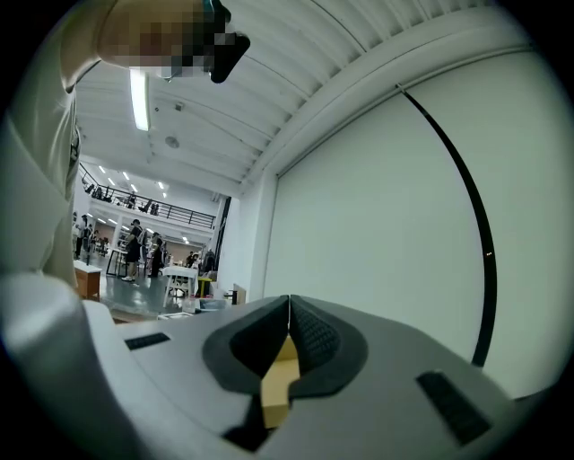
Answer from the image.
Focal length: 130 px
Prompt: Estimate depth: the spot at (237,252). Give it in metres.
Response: Around 2.10 m

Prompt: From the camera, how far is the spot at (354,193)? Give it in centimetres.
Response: Around 89 cm

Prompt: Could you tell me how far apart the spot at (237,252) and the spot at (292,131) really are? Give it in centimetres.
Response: Around 189 cm

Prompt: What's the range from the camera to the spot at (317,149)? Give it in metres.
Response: Around 1.35 m

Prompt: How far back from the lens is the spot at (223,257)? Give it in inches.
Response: Around 114 in

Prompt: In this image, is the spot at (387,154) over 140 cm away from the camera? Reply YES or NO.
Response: NO

